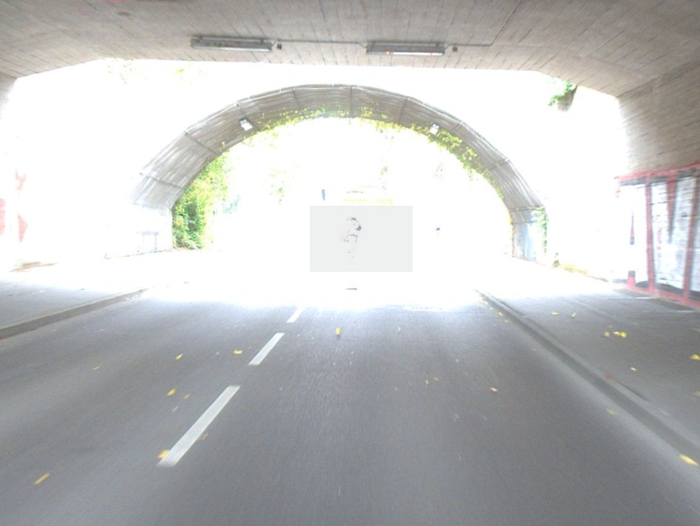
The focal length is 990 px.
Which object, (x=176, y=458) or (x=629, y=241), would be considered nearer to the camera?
(x=176, y=458)

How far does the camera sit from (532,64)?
870 inches

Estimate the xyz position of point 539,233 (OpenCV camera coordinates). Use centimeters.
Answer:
(624, -91, 3218)

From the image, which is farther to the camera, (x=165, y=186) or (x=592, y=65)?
(x=165, y=186)

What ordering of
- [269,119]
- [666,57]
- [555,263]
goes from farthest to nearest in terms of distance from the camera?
[269,119] → [555,263] → [666,57]

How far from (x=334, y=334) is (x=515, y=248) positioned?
2731 cm

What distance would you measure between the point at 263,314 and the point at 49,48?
314 inches

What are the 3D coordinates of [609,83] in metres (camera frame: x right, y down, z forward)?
(5.93, -3.89, 22.10)

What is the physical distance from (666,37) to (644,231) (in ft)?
17.7

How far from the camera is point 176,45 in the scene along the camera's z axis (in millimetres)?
20457

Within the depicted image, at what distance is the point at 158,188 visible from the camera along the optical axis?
117 ft

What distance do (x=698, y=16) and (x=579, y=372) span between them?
22.9 ft

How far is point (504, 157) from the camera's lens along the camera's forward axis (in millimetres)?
32459

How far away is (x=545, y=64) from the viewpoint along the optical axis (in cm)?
2200

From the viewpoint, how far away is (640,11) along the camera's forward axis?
15487mm

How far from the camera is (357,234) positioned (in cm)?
4282

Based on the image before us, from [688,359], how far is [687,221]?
7.91m

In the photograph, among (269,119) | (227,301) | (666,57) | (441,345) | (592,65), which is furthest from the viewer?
(269,119)

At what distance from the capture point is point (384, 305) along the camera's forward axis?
61.6 feet

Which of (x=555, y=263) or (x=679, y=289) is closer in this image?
(x=679, y=289)

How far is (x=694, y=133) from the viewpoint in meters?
17.5

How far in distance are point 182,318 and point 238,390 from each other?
680 centimetres

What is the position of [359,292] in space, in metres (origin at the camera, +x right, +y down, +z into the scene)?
(0.23, 0.62, 21.97)
